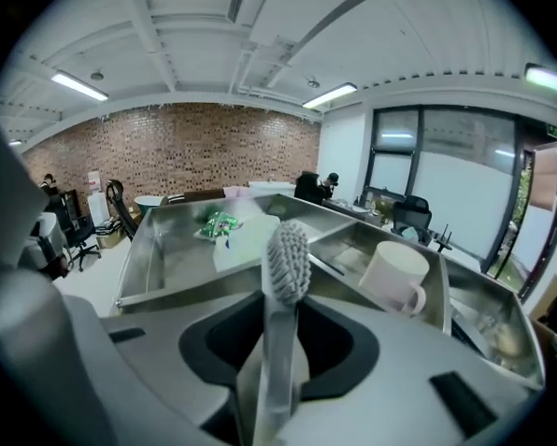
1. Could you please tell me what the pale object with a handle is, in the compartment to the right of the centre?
It is a white or pale pink mug.
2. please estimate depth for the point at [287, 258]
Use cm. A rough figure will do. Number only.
9
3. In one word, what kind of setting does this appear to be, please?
Office
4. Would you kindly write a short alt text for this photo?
A wide-angle view from a gripper over metal bins holding assorted items, in a room with a brick-patterned wall.
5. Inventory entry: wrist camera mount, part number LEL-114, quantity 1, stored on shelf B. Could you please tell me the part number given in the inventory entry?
The part number is LEL-114.
